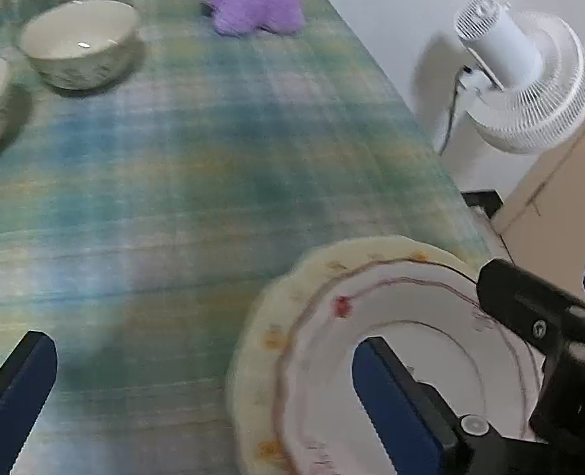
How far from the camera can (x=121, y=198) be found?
0.986 ft

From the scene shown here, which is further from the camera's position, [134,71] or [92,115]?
[134,71]

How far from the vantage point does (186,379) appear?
0.238 m

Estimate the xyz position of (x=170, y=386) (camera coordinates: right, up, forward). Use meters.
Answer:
(-0.072, -0.094, 0.234)

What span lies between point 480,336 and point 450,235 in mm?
117

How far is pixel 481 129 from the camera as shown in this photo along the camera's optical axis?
26.39 inches

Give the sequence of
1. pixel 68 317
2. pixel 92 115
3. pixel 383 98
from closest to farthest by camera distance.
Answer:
pixel 68 317
pixel 92 115
pixel 383 98

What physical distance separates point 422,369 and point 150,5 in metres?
0.541

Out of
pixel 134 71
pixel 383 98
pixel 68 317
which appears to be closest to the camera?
pixel 68 317

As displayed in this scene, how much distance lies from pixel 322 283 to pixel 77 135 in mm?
257

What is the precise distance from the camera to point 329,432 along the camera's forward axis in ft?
0.757

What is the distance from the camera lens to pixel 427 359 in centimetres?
25.3

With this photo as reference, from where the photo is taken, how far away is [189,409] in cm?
22.9

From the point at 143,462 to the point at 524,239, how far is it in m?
1.380

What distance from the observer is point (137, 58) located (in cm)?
40.4

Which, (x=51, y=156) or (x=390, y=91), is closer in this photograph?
(x=51, y=156)

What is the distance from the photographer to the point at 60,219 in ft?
0.911

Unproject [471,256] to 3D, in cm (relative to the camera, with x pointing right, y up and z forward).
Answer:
(16.1, -1.7, 33.9)

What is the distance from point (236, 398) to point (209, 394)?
0.044 m

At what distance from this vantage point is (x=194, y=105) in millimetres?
374

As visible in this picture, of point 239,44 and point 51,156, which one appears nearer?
point 51,156

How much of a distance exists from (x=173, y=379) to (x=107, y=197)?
15.5 cm

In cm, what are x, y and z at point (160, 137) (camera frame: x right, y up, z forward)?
(-11.6, 9.0, 34.3)
